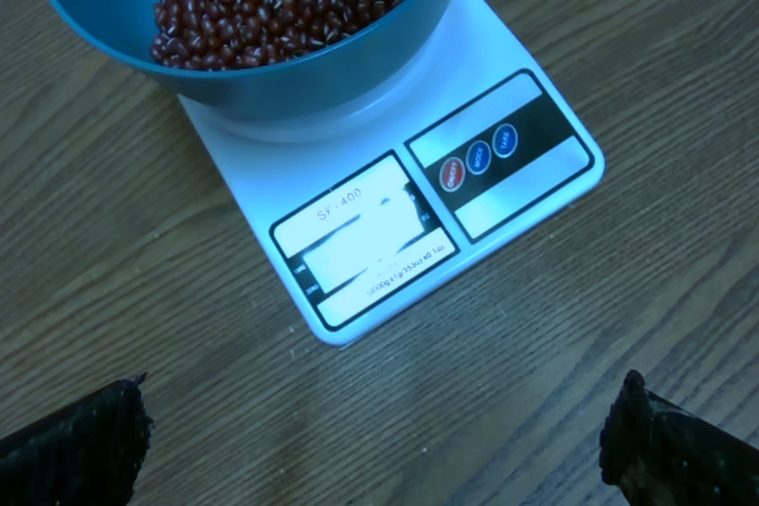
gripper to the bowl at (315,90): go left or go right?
Left.
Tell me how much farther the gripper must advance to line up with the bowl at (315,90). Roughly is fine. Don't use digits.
Ten centimetres.
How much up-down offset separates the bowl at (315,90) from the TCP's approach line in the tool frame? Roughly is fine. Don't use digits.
Four centimetres up.
